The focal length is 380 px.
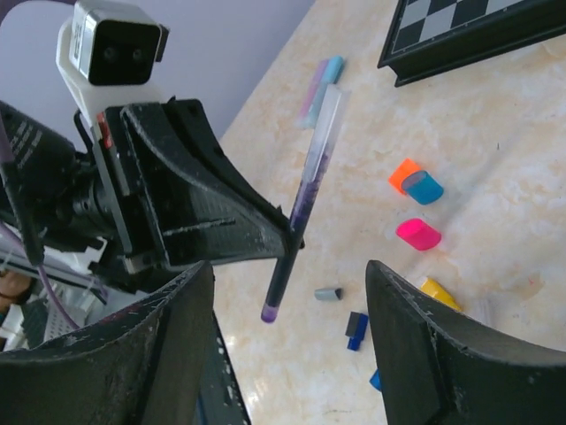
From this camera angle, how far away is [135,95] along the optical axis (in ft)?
0.803

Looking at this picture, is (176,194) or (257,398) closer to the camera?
(176,194)

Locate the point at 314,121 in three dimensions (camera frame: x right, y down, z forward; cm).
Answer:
(4.6, -13.1, 55.1)

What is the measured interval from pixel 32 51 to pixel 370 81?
60.5 centimetres

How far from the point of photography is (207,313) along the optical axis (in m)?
0.131

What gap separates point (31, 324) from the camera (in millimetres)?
946

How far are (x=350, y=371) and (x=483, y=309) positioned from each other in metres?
0.128

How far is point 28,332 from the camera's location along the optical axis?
942 mm

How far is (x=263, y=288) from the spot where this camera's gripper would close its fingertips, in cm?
34.4

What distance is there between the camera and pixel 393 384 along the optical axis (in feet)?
0.343

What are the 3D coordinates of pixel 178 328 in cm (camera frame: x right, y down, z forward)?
(-2.7, 3.0, 10.0)

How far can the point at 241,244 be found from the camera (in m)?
0.214

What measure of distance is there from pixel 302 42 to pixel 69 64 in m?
0.583

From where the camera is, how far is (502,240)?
281 millimetres

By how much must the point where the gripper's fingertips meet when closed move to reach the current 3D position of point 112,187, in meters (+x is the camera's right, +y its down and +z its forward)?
(-0.102, -0.036, 0.078)

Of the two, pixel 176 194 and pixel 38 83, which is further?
pixel 38 83

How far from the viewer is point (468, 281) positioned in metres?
0.288

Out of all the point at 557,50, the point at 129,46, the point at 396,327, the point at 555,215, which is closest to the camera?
the point at 396,327

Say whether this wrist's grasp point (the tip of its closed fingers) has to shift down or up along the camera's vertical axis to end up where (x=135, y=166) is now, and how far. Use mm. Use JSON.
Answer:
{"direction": "up", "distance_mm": 48}

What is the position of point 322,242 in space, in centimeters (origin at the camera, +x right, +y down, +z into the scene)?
(4.6, 3.4, 43.8)

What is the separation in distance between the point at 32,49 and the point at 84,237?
562mm

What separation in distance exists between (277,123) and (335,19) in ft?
0.689

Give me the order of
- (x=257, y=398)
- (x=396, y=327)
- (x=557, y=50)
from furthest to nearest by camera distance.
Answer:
(x=257, y=398)
(x=557, y=50)
(x=396, y=327)

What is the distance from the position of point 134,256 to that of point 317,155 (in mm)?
125

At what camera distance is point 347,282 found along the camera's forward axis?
383mm

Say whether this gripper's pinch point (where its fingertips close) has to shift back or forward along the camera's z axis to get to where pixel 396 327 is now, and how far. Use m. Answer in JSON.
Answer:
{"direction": "back", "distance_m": 0.047}

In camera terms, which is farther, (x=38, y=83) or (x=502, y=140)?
(x=38, y=83)
